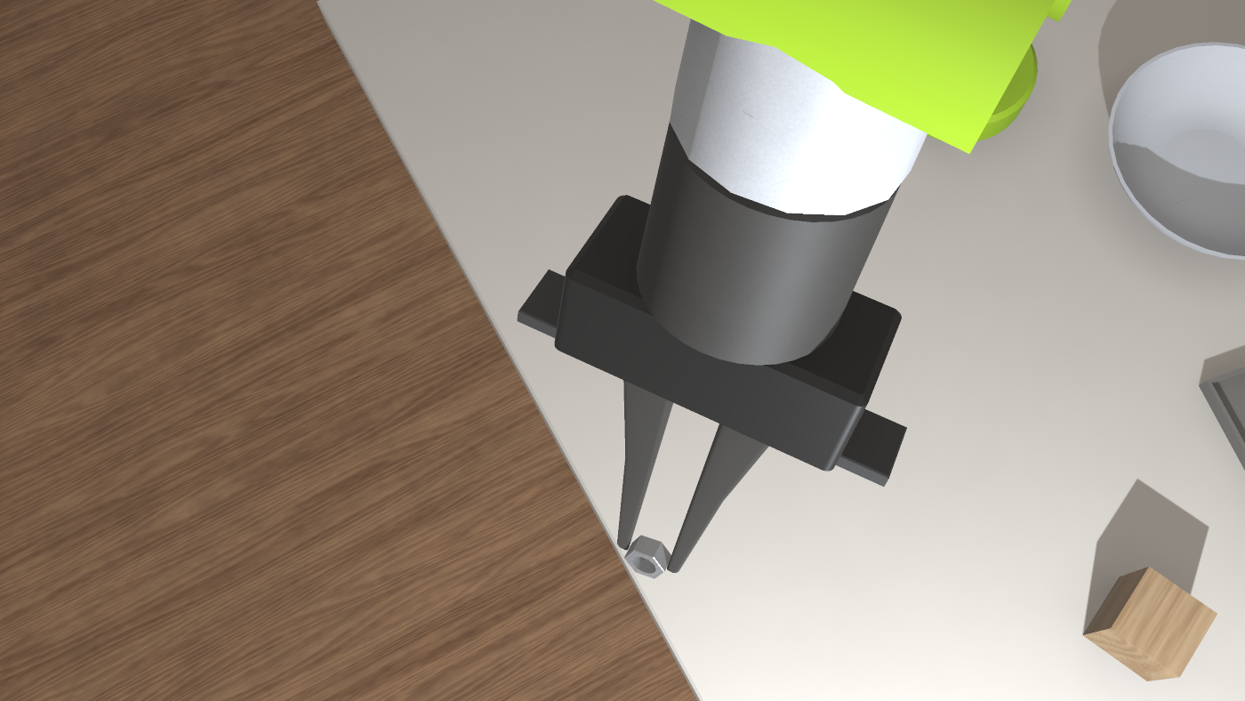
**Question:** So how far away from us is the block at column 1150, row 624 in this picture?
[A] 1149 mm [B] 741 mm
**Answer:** B

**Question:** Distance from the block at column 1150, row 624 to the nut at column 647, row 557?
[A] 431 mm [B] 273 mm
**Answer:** A

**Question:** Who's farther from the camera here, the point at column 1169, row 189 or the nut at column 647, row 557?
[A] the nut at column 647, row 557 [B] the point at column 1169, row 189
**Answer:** B

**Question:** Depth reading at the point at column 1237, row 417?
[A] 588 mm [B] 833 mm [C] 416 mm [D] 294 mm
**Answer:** B

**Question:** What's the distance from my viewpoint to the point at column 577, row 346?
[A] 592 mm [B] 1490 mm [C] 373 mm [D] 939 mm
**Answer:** C

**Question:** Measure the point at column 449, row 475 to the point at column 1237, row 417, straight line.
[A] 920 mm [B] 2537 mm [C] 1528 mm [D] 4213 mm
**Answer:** A

